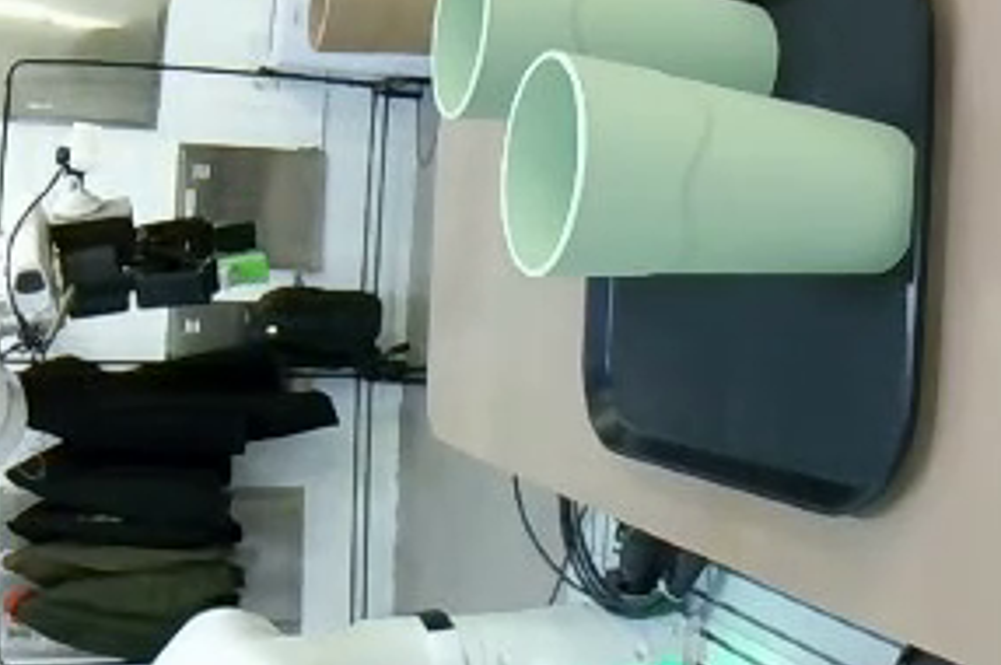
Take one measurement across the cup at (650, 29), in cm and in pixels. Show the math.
Real span ~ 17.3 cm
Edges: (432, 29), (775, 29)
Span in the image = 775 - 432 = 343 px
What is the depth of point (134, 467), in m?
3.87
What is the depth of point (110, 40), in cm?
385.8
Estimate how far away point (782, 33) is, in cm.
61.4
